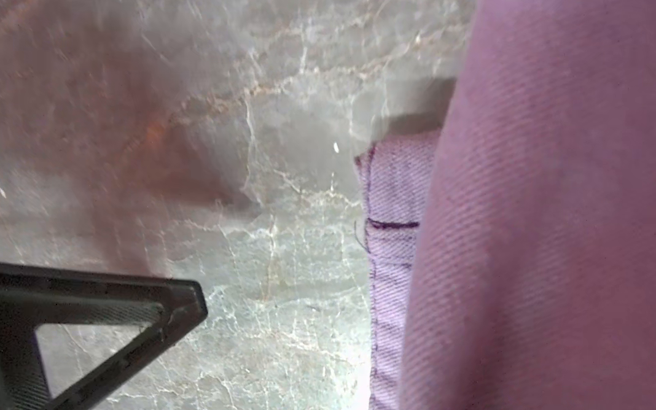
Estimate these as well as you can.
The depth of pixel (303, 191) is 7.8 inches.
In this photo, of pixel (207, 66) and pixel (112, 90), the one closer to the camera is pixel (207, 66).
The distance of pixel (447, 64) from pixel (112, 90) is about 7.4 inches.
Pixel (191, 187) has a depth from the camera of 9.3 inches.
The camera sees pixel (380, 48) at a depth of 6.8 inches.
